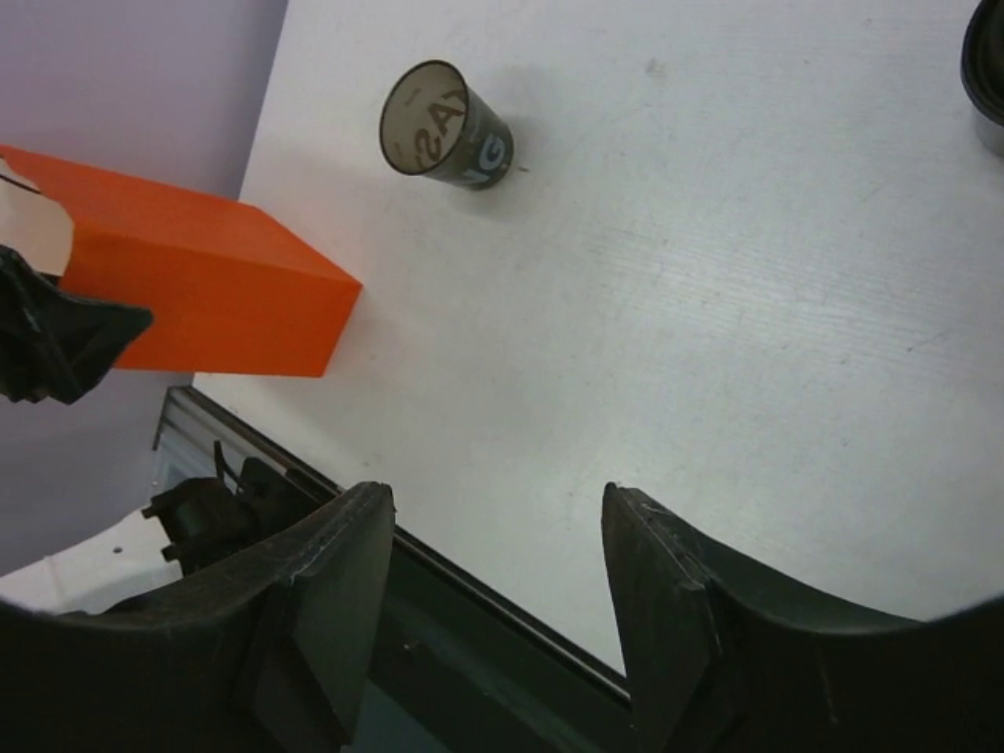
The width of the cup at (441, 134) is 107mm.
The image puts the cup at (441, 134) at a depth of 533mm.
